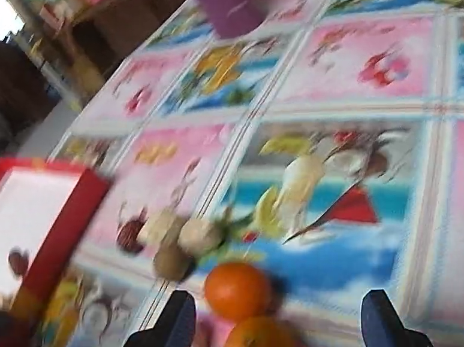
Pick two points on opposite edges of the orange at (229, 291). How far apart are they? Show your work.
Actual span ≈ 3.3 cm
Opposite edges: (204, 291), (271, 291)
Span in pixels = 271 - 204 = 67 px
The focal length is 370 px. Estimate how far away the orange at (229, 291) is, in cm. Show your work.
Distance from the camera = focal length * actual span / span in pixels = 370 * 3.3 / 67 = 18.2 cm
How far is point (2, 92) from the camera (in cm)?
298.2
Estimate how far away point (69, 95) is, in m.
2.168
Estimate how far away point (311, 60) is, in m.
0.316
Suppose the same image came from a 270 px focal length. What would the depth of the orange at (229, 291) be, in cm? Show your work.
Distance from the camera = focal length * actual span / span in pixels = 270 * 3.3 / 67 = 13.3 cm
